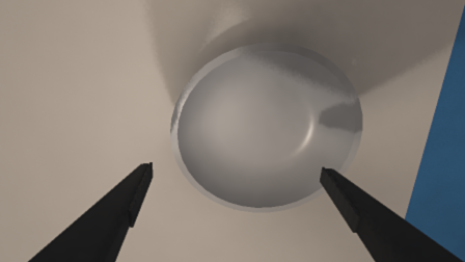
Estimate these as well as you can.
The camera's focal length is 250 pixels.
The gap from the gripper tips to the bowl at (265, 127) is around 3 centimetres.
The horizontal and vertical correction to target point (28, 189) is 11 centimetres left and 4 centimetres down.
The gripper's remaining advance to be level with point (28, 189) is 4 centimetres.
